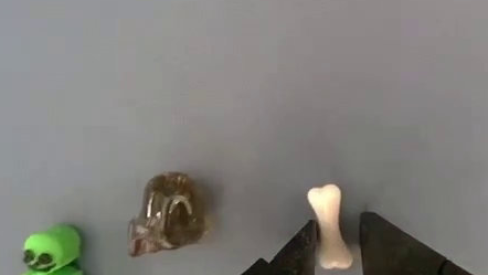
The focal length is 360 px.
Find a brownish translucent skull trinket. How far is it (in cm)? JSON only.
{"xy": [167, 213], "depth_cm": 9.7}
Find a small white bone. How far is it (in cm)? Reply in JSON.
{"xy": [329, 223], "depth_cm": 10.5}
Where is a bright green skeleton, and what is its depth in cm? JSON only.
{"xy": [49, 264], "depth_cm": 10.0}
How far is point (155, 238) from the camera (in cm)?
9.6
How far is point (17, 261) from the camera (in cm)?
11.0
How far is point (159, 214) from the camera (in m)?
0.097
